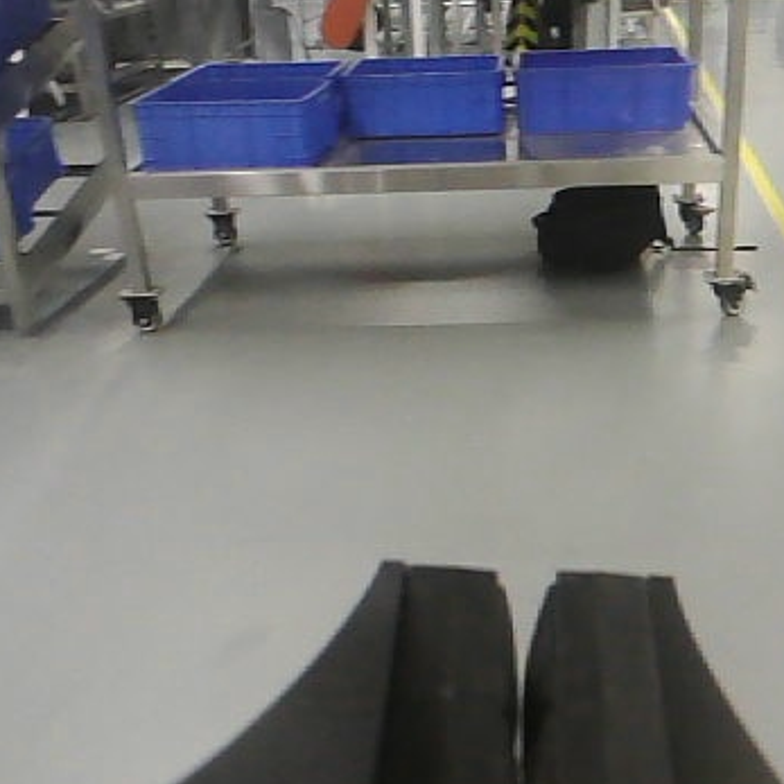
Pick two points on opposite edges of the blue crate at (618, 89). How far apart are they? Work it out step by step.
Physical size ~ 43.8 cm
Edges: (518, 92), (694, 88)
Size in pixels = sqrt((694 - 518)**2 + (92 - 88)**2) = 176 px
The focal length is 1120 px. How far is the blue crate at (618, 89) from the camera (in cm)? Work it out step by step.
Distance from the camera = focal length * physical size / size in pixels = 1120 * 43.8 / 176 = 278.7 cm
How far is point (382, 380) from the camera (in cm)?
235.8
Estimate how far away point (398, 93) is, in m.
2.778
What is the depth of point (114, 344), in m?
2.596
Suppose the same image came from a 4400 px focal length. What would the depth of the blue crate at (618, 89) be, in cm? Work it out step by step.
Distance from the camera = focal length * physical size / size in pixels = 4400 * 43.8 / 176 = 1095.0 cm
